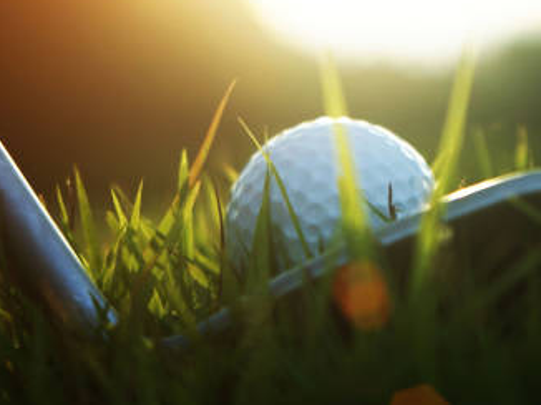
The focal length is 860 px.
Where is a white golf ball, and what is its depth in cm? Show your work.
Position in the image: (319, 186)
Edge pixels: (228, 218), (420, 155)
Size in pixels = √((420 − 228)² + (218 − 155)²) = 202 px
Physical size ≈ 4.2 cm
Depth = focal length × physical size / size in pixels = 860 × 4.2 / 202 = 17.9 cm
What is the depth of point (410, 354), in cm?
10.9
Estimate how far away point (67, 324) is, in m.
0.135
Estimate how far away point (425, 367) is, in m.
0.106
